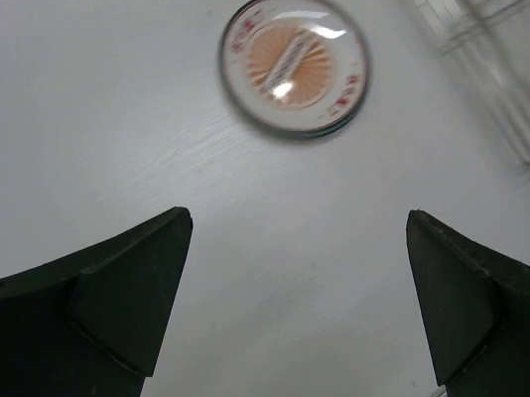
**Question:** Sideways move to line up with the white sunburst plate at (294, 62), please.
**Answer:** 1.6 centimeters to the left

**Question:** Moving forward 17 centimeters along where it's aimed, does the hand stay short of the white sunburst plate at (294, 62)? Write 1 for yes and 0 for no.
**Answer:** 1

